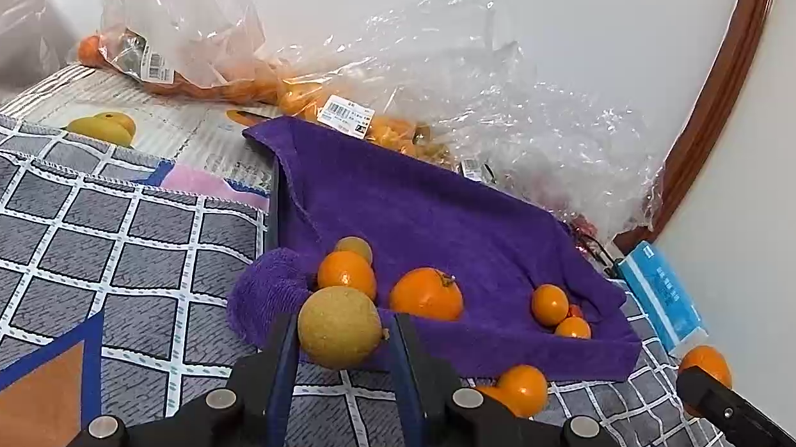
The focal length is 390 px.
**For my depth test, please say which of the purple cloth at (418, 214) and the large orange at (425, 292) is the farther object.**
the purple cloth

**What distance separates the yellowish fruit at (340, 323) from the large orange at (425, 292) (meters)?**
0.112 m

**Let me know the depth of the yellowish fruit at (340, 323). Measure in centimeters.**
10.7 cm

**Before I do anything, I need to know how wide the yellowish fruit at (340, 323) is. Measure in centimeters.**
2.4 cm

